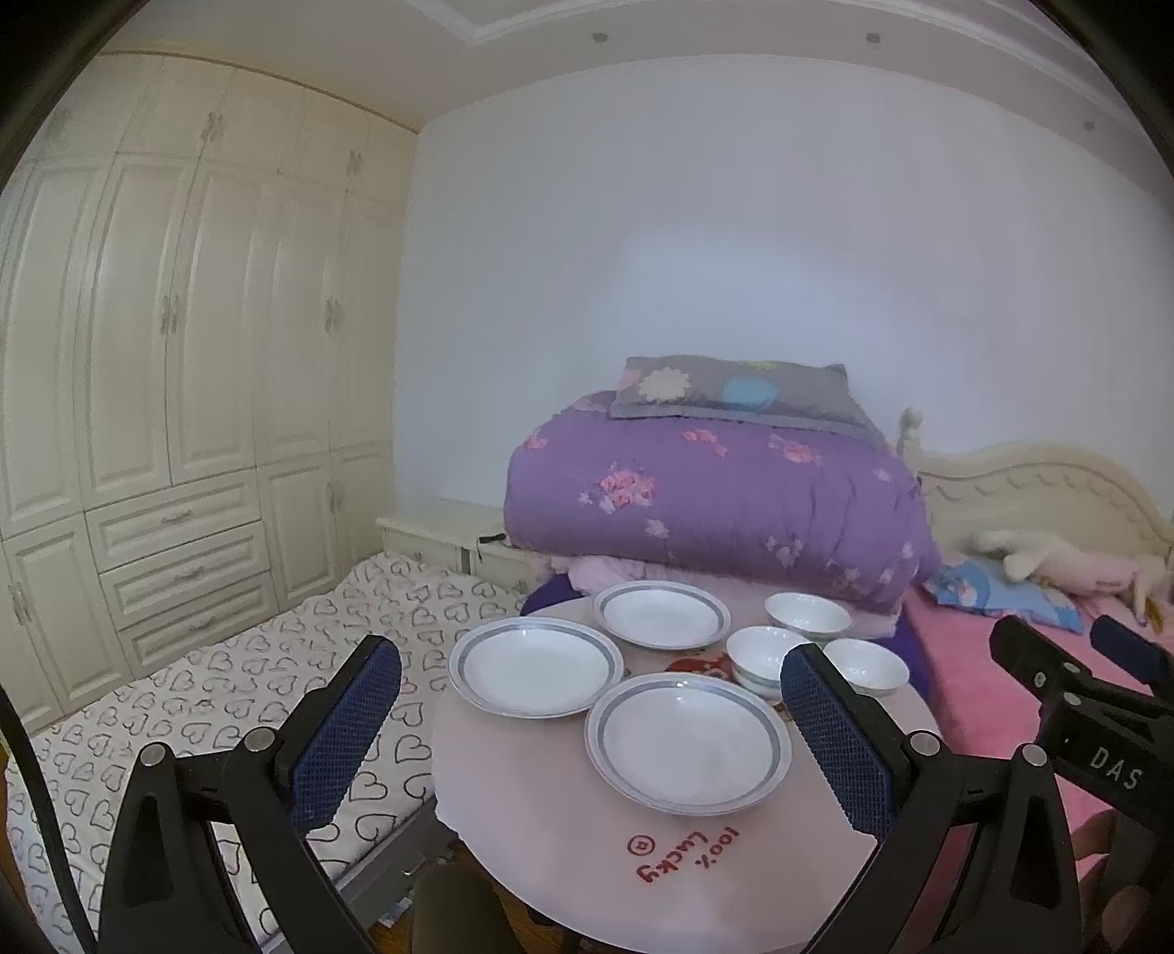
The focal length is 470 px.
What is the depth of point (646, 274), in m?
1.106
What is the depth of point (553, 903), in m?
0.192
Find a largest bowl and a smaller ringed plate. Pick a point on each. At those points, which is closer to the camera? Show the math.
Largest bowl: pixel (679, 743), depth ≈ 32.1 cm
Smaller ringed plate: pixel (654, 614), depth ≈ 53.5 cm
Depths: 32.1 < 53.5
Answer: largest bowl
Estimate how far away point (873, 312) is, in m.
0.909
